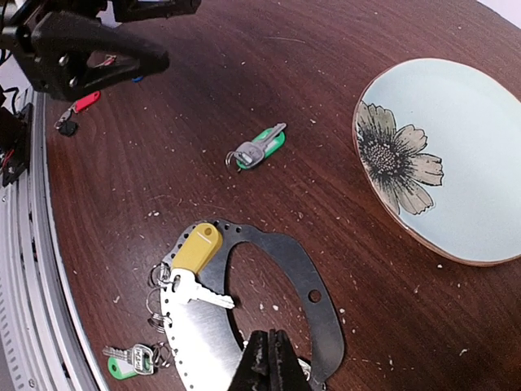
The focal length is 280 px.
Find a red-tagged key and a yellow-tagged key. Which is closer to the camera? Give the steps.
Red-tagged key: at (82, 106), depth ≈ 33.1 cm
Yellow-tagged key: at (203, 243), depth ≈ 20.2 cm
Compare the depths: 20.2 < 33.1
Closer: yellow-tagged key
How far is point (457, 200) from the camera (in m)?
0.173
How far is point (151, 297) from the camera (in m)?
0.198
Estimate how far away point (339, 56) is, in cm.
27.0
